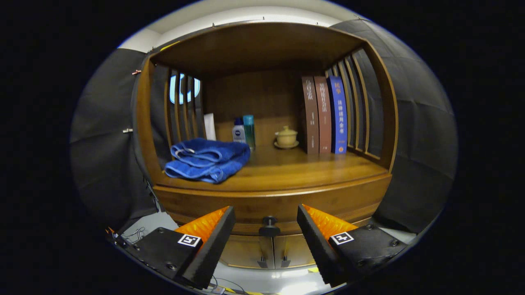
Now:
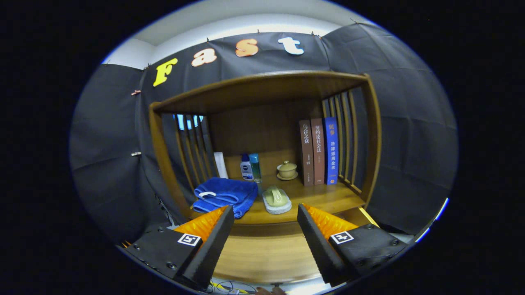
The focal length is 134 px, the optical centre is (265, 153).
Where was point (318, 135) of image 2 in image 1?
[322, 93]
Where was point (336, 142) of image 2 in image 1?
[343, 103]
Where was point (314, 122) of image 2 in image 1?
[318, 80]
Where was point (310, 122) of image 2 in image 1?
[313, 79]
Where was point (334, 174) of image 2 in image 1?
[342, 139]
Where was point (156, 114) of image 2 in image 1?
[151, 63]
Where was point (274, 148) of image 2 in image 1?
[272, 115]
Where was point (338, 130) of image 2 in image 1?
[345, 93]
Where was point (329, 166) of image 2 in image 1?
[337, 129]
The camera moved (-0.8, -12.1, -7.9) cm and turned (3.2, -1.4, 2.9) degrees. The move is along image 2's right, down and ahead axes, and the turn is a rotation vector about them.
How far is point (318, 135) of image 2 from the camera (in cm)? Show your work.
Same point in image 1: (322, 93)
Lens distortion: too large to triangulate
Estimated depth ≈ 41.6 cm
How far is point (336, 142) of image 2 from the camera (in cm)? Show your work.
Same point in image 1: (343, 103)
Lens distortion: too large to triangulate
Estimated depth ≈ 39.8 cm
